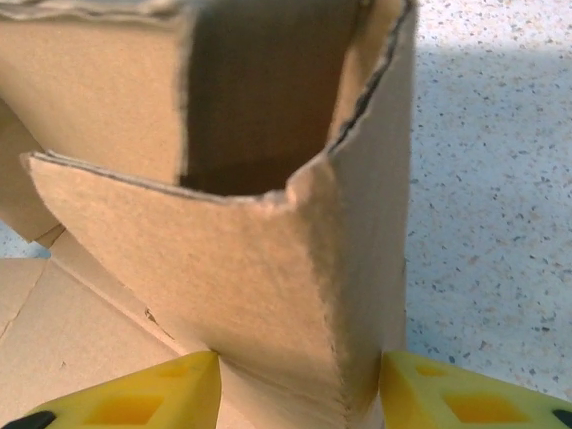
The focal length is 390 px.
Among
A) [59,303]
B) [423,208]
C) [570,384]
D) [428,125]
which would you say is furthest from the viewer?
[59,303]

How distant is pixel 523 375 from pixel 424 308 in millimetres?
51

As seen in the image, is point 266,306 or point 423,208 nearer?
point 266,306

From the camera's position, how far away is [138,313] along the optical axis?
26.0cm

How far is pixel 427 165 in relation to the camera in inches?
9.23

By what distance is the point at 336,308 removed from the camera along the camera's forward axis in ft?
0.187

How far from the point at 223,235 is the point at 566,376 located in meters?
0.181

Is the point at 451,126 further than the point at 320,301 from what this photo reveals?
Yes

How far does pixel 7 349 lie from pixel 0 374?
0.057 ft

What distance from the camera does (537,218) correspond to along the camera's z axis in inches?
7.70

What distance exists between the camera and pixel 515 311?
0.180m

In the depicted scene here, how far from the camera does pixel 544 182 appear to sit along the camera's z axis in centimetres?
20.3

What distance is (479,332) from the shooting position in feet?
0.599

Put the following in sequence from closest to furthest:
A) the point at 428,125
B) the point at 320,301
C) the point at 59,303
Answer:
the point at 320,301 < the point at 428,125 < the point at 59,303

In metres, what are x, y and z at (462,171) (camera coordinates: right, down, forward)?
(0.102, -0.025, 0.224)

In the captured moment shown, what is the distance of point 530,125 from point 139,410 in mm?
239

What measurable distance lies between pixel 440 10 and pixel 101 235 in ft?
0.998

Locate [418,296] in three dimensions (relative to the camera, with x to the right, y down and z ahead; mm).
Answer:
(69, 43, 202)

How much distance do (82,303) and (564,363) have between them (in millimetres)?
293

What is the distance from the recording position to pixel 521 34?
25.1cm

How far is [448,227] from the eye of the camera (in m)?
0.212

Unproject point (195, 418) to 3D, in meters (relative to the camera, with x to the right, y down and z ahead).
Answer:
(-0.017, 0.039, 0.073)
